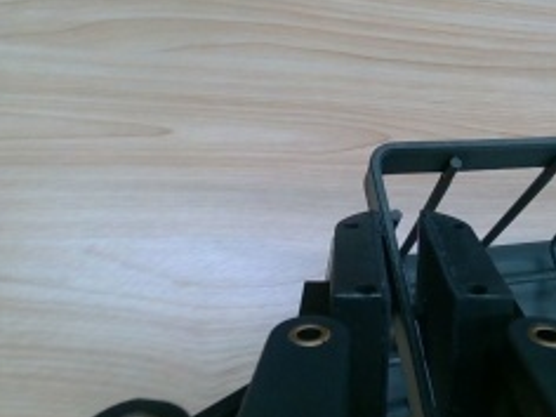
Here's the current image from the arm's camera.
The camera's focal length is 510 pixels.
Relative to the camera, the surface at (352, 41) sits at a depth of 26.4 cm.
Measured point to point, the surface at (326, 156) and the surface at (528, 12) are 16.0 cm apart.
Measured point to point, the surface at (83, 316) and the surface at (24, 53) are 13.2 cm apart.
Looking at the surface at (83, 316) and the surface at (326, 156), the one further back is the surface at (326, 156).
